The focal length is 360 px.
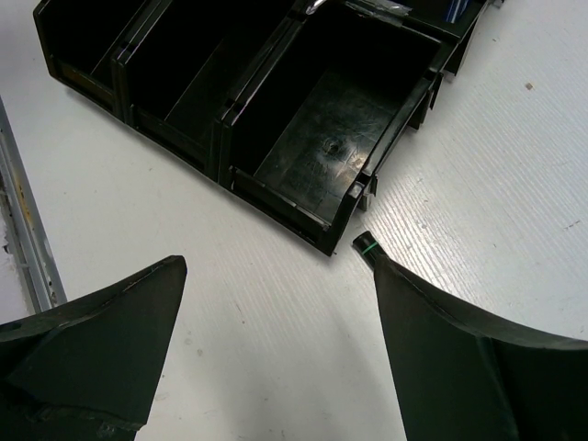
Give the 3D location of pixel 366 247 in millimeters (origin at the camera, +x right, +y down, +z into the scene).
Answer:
(61, 19, 309)

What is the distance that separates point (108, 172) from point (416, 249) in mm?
321

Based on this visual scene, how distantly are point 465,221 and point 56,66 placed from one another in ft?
1.423

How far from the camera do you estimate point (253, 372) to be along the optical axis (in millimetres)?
311

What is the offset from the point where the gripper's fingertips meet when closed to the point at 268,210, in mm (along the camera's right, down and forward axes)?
(-15, -29, 155)

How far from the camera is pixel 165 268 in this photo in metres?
0.130

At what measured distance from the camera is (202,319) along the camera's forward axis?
32.9 centimetres

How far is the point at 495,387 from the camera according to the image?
6.2cm

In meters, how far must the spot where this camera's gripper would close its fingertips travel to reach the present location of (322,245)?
0.139

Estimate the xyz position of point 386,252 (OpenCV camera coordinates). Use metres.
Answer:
(0.079, 0.023, 0.310)

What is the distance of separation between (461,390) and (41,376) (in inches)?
3.26

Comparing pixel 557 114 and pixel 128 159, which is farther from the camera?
pixel 128 159

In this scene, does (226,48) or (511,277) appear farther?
(226,48)

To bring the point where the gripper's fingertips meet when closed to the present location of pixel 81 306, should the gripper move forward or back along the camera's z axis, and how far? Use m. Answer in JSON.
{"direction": "back", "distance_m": 0.058}

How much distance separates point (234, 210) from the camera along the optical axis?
345 mm

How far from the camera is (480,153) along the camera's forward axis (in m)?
0.313

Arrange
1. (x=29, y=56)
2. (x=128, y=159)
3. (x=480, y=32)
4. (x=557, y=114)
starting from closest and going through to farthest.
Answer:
(x=557, y=114) < (x=480, y=32) < (x=128, y=159) < (x=29, y=56)

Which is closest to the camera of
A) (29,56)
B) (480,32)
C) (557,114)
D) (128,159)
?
(557,114)

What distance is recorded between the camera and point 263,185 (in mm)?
298

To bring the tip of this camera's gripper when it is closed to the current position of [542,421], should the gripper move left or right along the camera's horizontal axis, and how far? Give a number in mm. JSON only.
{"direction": "right", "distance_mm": 45}

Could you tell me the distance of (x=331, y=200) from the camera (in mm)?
327

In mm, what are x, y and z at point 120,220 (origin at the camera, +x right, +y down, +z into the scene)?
(-178, -6, 367)

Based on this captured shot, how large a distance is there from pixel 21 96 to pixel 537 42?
0.560 m

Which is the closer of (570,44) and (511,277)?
(511,277)

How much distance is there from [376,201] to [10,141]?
1.392ft

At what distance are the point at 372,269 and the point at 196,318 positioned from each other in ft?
0.544

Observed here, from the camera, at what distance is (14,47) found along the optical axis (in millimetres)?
447
